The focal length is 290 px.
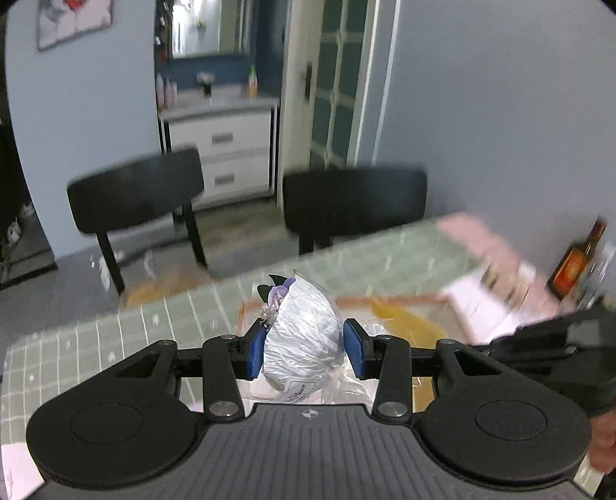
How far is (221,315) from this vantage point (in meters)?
0.467

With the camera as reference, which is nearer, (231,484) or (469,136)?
(231,484)

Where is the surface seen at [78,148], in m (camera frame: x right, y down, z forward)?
(-1.298, -0.607, 1.143)

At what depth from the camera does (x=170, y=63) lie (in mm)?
1519

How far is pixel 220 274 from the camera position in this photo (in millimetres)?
1579

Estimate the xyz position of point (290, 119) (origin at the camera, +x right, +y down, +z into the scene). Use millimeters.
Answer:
(-124, -898, 1742)

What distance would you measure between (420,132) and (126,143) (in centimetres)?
150.9

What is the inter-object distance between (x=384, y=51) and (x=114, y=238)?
1911 millimetres

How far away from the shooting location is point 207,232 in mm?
1864

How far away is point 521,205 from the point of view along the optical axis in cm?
65.0

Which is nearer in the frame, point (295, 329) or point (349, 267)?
point (295, 329)

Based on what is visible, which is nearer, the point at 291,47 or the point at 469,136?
the point at 469,136

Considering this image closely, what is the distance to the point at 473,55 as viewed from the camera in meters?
0.598

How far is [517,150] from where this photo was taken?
1.992 feet

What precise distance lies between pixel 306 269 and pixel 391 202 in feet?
1.099

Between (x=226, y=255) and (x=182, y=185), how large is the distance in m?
0.962

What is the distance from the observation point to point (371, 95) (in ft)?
3.375

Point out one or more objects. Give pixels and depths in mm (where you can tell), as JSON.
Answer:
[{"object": "brown bottle", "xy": [578, 262]}, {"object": "yellow cloth", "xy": [404, 321]}, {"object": "white plastic-wrapped flower bouquet", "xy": [304, 339], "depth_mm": 131}]
